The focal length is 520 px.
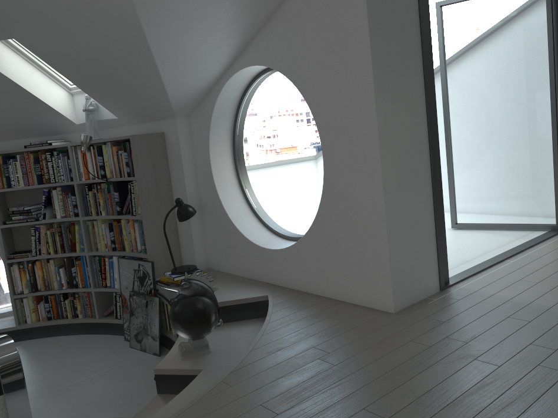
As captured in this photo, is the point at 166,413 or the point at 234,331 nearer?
the point at 166,413

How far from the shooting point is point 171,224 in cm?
513

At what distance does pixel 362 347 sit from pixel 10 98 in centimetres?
423

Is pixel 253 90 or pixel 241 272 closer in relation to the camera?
pixel 241 272

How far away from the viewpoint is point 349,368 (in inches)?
105

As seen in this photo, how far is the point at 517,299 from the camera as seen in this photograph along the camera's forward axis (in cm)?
335

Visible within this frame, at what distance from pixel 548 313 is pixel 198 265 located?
10.1 feet

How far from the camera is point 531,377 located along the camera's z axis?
2381mm

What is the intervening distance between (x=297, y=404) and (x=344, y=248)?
4.63 feet

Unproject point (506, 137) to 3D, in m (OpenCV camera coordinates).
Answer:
(10.97, -3.47, 24.89)

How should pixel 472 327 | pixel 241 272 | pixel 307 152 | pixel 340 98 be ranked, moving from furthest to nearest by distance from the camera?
pixel 307 152 > pixel 241 272 > pixel 340 98 > pixel 472 327

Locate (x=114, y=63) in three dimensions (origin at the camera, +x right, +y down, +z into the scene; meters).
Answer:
(-1.28, -1.13, 4.05)

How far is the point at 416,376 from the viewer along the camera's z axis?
8.25 ft

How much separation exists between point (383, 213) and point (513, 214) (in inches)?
951

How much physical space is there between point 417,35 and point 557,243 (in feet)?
7.83

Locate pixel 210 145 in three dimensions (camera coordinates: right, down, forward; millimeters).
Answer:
(-616, -572, 4715)

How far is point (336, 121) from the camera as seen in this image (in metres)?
3.44

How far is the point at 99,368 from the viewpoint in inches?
188

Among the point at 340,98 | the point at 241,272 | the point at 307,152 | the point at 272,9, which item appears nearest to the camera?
the point at 340,98

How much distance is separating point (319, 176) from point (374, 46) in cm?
2043

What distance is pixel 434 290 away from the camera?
3.64m

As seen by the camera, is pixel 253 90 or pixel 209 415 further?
pixel 253 90

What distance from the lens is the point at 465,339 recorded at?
285 cm
